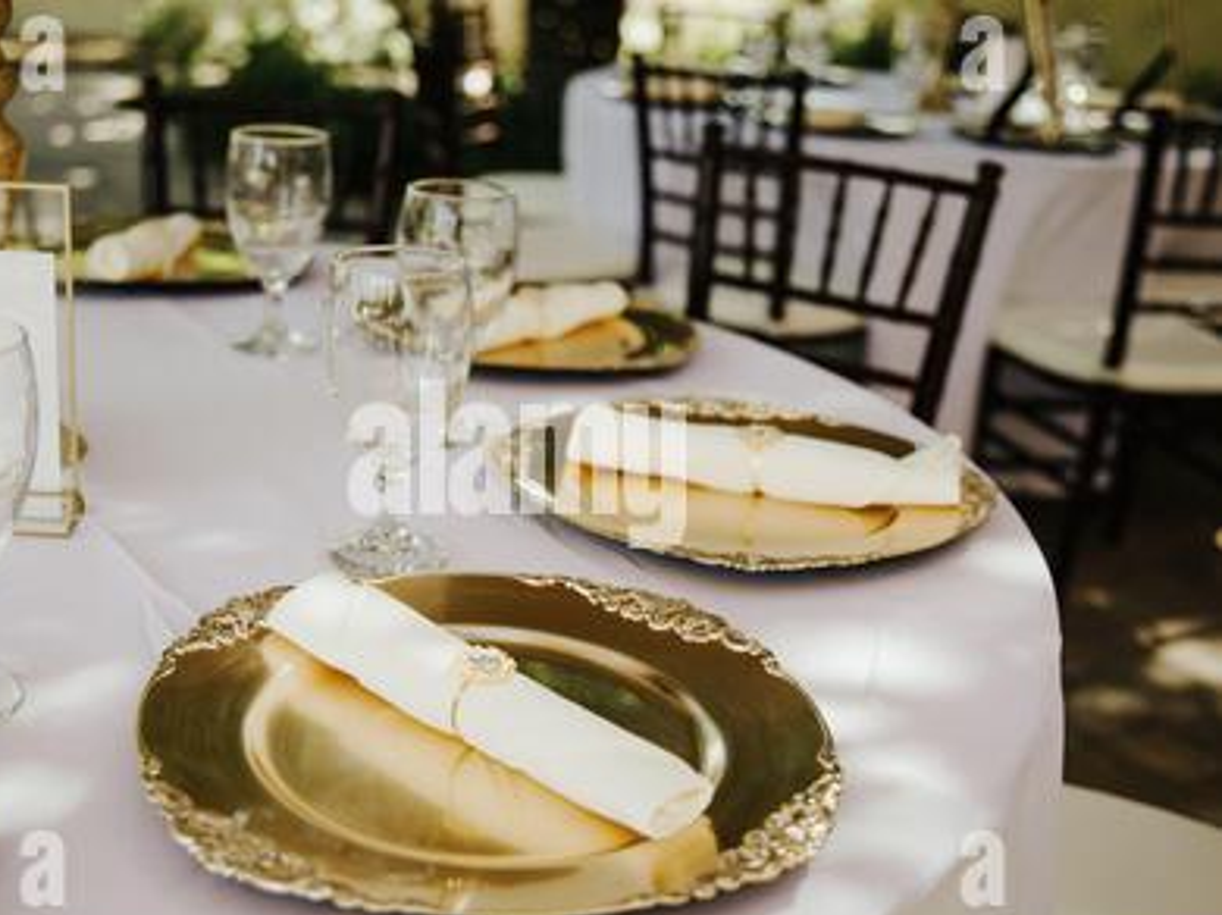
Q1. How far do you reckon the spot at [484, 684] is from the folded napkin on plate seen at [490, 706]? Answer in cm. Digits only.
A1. 1.4

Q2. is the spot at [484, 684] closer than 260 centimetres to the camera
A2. Yep.

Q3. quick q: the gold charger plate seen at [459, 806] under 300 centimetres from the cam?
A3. Yep.

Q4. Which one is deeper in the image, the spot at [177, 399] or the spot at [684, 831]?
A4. spot at [177, 399]

